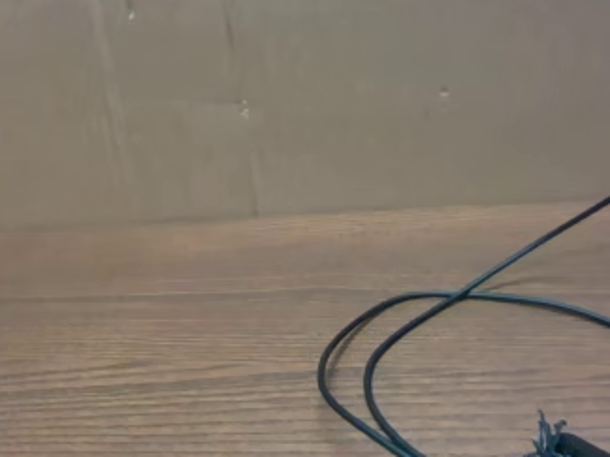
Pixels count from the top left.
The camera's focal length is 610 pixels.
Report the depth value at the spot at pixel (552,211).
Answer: 57.8 centimeters
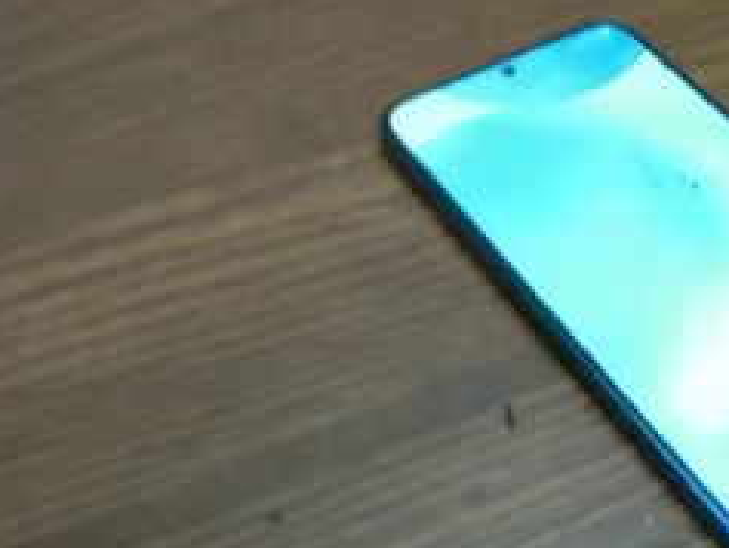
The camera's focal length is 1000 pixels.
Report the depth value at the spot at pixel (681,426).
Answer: 18.1 centimeters
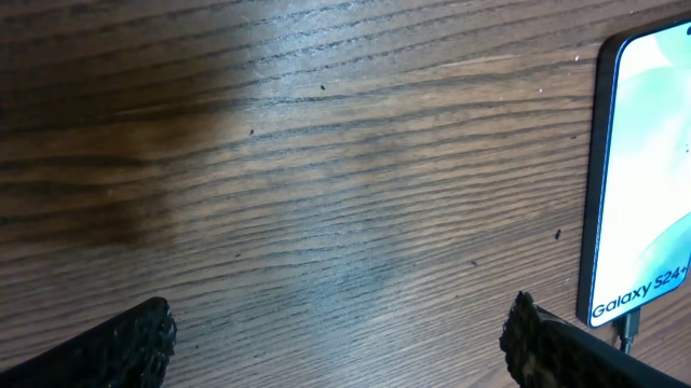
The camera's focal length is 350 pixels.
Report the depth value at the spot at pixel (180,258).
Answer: 11.4 centimeters
